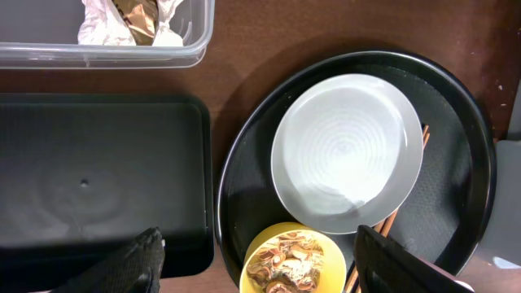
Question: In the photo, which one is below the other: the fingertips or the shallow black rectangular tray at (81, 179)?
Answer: the fingertips

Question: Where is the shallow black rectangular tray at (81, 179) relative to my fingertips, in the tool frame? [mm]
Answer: left: 185, down: 76, forward: 156

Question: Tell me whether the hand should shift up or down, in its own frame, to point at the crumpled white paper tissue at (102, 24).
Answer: up

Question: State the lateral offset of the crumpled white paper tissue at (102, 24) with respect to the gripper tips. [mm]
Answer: left: 147

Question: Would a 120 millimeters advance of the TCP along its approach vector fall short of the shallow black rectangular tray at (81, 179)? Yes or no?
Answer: yes

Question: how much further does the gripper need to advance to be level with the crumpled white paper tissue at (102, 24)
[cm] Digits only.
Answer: 20

